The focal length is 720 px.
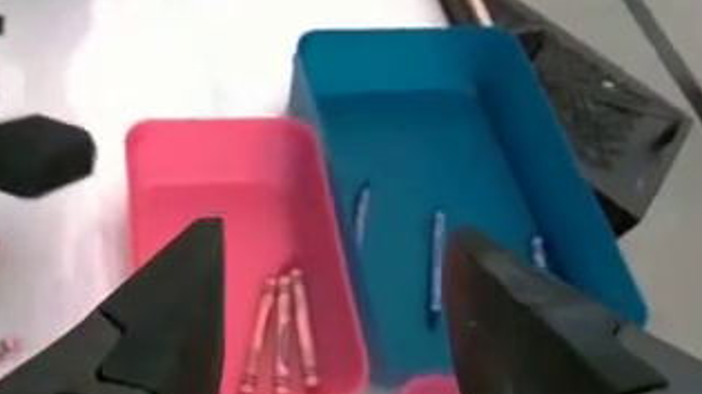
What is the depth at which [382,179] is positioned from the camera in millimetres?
564

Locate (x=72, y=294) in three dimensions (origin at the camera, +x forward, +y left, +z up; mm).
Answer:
(454, 179, -63)

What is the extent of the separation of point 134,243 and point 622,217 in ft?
2.40

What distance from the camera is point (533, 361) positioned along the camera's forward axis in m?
0.08

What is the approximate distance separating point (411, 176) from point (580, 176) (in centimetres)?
12.2

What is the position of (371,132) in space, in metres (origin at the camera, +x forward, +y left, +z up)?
(0.584, -0.015, 0.052)

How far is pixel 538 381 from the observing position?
3.19 inches

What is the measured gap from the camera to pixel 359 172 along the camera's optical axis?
0.56m

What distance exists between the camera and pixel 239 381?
0.46m

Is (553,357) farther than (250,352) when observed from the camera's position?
No

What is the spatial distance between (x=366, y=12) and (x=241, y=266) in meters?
0.28

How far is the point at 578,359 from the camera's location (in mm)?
73

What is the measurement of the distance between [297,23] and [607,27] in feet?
5.76

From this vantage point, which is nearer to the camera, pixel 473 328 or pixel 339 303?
pixel 473 328

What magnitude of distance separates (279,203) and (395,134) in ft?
0.39

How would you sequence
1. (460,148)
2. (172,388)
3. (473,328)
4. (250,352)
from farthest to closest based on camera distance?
(460,148) → (250,352) → (473,328) → (172,388)

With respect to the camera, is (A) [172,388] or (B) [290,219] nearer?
(A) [172,388]

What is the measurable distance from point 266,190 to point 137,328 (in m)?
0.47

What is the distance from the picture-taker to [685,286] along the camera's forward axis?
176.5cm

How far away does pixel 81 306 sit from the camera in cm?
45.2

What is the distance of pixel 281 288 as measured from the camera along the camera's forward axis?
49.7cm

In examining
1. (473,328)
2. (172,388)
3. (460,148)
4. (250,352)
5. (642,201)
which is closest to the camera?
(172,388)

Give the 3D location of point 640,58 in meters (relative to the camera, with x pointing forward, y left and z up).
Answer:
(2.130, -0.814, 0.396)
